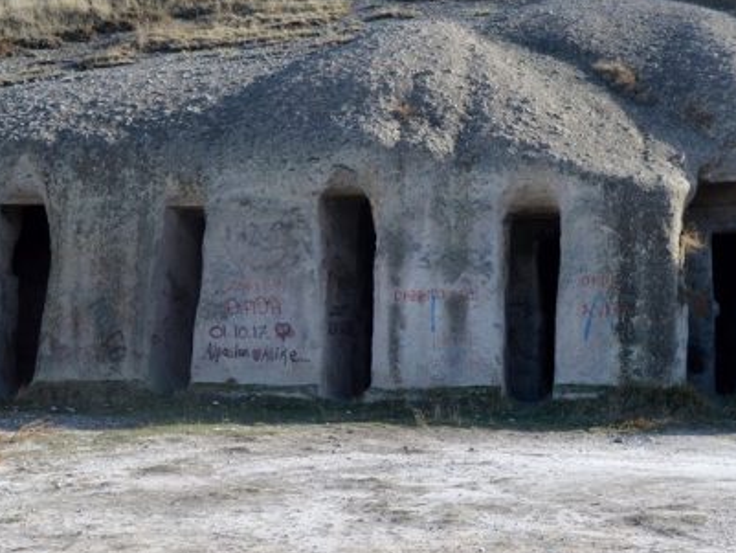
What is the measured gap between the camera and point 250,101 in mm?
22322

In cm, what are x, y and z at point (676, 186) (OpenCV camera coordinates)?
(374, -109, 2010)

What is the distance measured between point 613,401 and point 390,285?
3.11 metres

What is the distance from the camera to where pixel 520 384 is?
70.8ft

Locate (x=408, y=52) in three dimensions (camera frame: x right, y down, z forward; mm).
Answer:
(541, -2997, 22333)

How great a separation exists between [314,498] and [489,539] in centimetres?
208

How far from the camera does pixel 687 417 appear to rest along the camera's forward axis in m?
18.6

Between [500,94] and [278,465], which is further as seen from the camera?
[500,94]

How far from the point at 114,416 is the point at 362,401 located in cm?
290

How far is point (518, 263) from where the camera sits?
22212mm

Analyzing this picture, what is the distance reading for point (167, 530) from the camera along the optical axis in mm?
12319

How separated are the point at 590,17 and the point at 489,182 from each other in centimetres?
490

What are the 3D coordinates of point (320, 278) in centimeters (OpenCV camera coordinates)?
(-58, 2, 2059)

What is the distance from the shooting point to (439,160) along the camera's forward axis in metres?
20.5

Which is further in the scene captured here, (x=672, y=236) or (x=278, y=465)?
(x=672, y=236)

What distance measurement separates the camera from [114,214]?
70.2 feet

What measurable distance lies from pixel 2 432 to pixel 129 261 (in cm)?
380

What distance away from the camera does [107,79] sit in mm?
24074

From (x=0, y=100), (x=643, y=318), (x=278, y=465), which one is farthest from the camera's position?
(x=0, y=100)

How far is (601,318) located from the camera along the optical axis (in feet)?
64.0

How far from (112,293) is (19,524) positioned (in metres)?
8.57

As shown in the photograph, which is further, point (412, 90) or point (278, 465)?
point (412, 90)

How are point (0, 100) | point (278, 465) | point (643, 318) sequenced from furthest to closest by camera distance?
point (0, 100)
point (643, 318)
point (278, 465)
